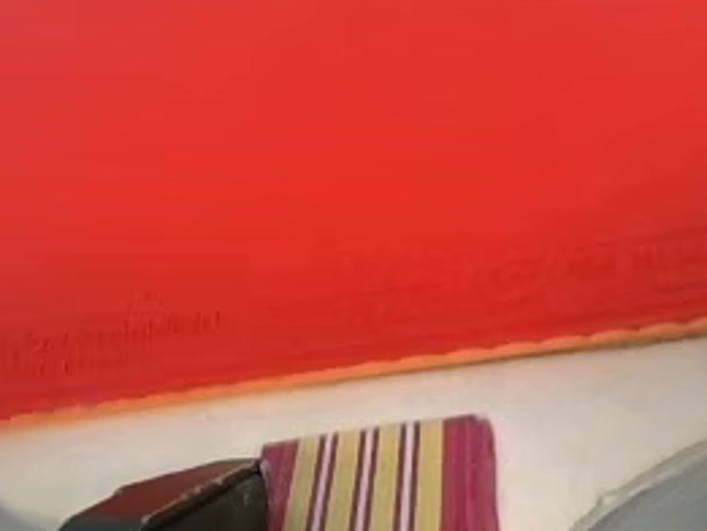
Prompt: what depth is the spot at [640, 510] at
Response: I'd estimate 11.1 cm.

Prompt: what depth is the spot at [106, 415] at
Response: I'd estimate 12.4 cm.

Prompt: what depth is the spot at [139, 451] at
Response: I'd estimate 12.0 cm.

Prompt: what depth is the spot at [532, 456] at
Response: I'd estimate 11.0 cm.

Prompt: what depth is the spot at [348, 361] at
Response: I'd estimate 12.1 cm.

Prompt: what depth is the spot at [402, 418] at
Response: I'd estimate 11.7 cm.

